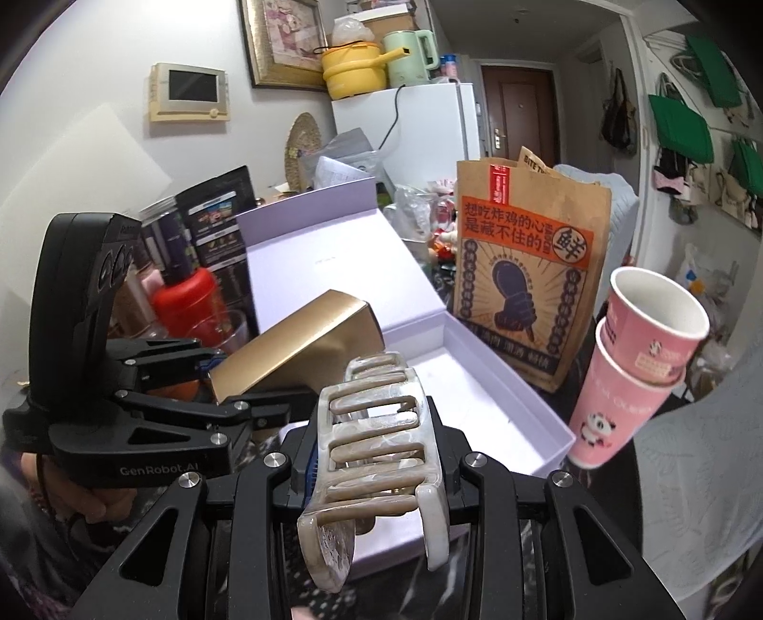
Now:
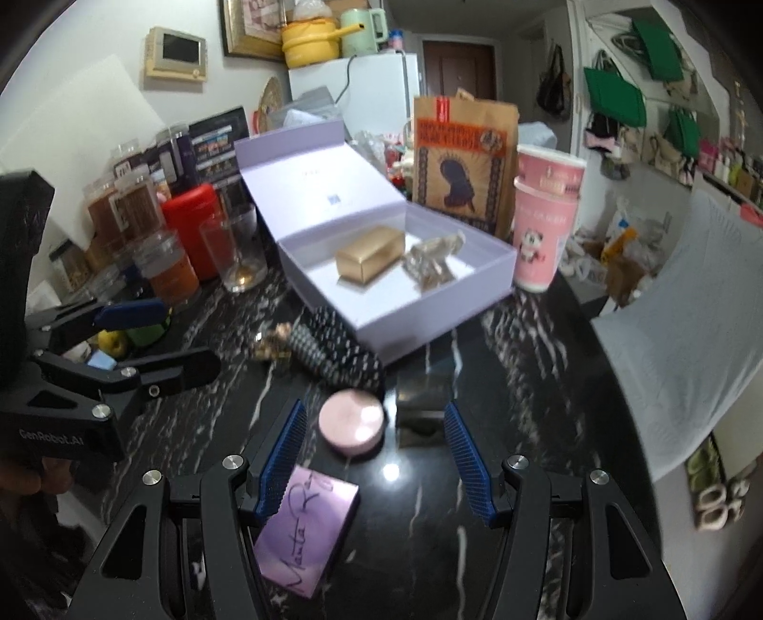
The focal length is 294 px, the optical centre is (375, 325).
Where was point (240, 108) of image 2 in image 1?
[243, 168]
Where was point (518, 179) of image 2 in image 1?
[602, 336]
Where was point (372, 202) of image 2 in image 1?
[400, 310]
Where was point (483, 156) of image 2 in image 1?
[555, 265]
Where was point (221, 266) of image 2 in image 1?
hidden
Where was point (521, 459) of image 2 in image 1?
on the gripper
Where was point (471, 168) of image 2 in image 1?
[536, 281]
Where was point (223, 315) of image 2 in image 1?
hidden
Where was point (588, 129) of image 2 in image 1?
[656, 167]
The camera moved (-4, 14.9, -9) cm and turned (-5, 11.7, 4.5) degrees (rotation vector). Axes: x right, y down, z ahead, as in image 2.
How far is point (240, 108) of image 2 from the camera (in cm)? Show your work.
In image 1: (243, 168)
Lens distortion: too large to triangulate
Depth ≈ 39.1 cm
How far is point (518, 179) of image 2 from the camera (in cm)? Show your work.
In image 1: (602, 336)
Lens distortion: too large to triangulate
Depth ≈ 28.7 cm
